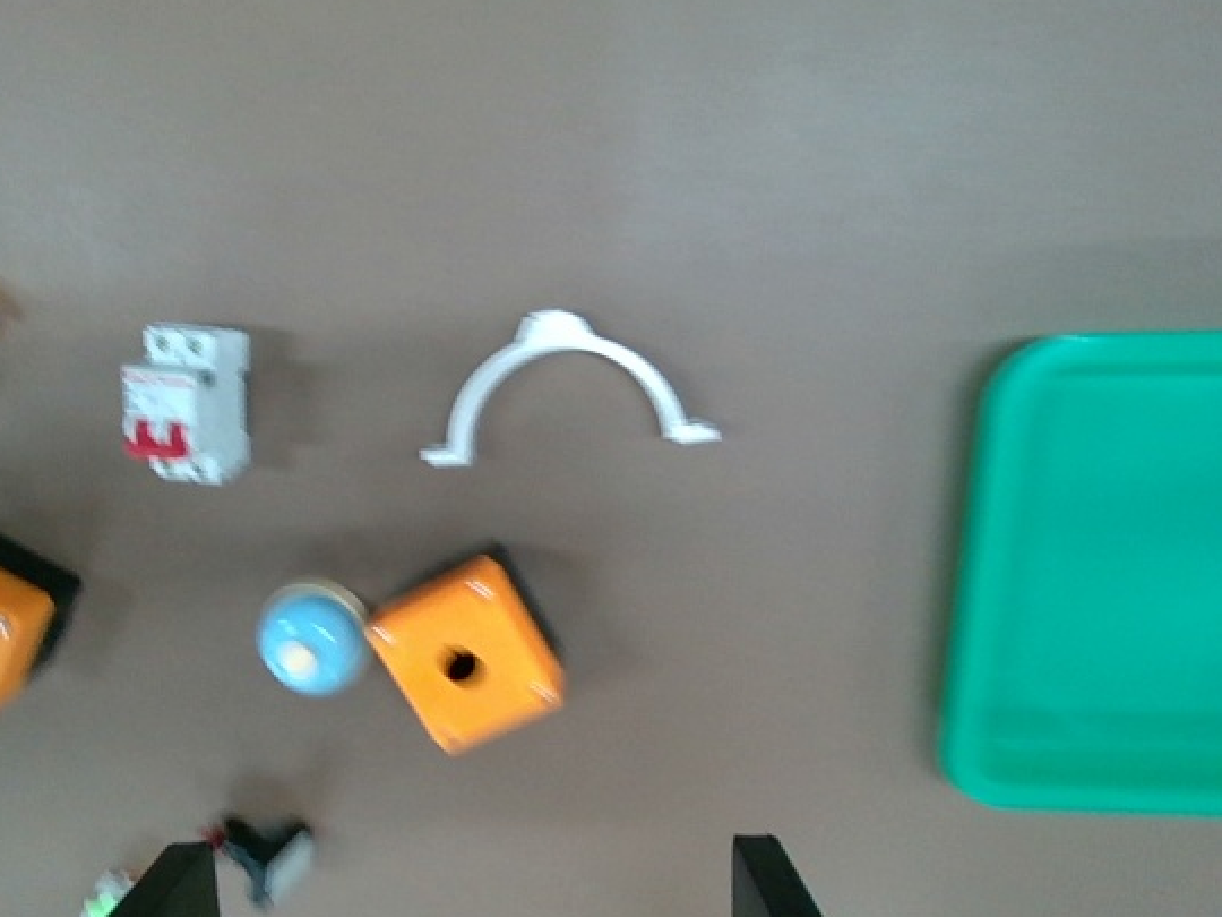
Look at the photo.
Input: After a vertical flip of this frame, where would the circuit breaker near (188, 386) appear: left or right?
Output: Left.
Input: Would the circuit breaker be cut away before the middle if you cropped the photo bit by bit from its right side?
Output: No.
